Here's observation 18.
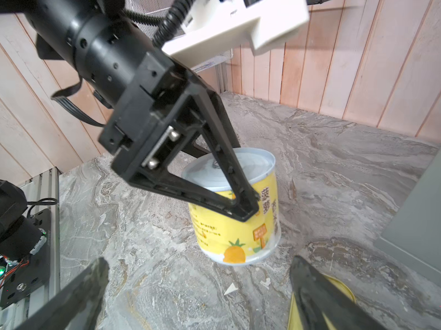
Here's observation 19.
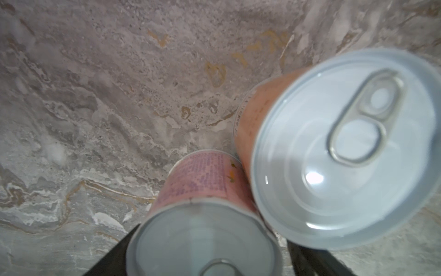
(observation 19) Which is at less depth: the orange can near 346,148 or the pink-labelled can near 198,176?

The orange can

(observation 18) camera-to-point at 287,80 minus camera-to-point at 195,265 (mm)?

348mm

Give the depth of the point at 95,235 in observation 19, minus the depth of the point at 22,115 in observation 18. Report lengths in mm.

-313mm

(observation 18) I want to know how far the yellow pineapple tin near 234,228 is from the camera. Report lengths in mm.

132mm

